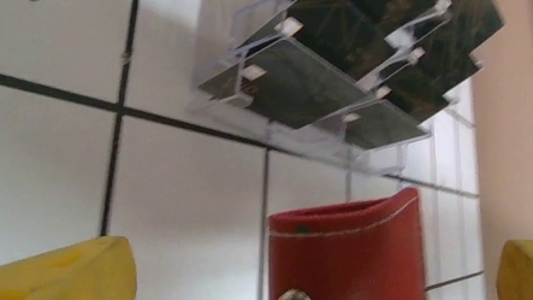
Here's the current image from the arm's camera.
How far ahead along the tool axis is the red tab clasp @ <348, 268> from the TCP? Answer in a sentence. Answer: Ignoring sideways offset, the red tab clasp @ <348, 268> is ahead of the fingertips along the gripper's pointing direction by 1.1 cm.
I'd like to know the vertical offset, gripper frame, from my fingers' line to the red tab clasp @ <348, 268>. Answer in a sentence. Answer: To line the gripper up with the red tab clasp @ <348, 268> in its own frame, it must move 1.4 cm down.
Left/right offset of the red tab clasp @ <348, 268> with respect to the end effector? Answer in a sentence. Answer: To be in line with the red tab clasp @ <348, 268>, the fingertips should slide 0.8 cm to the right.
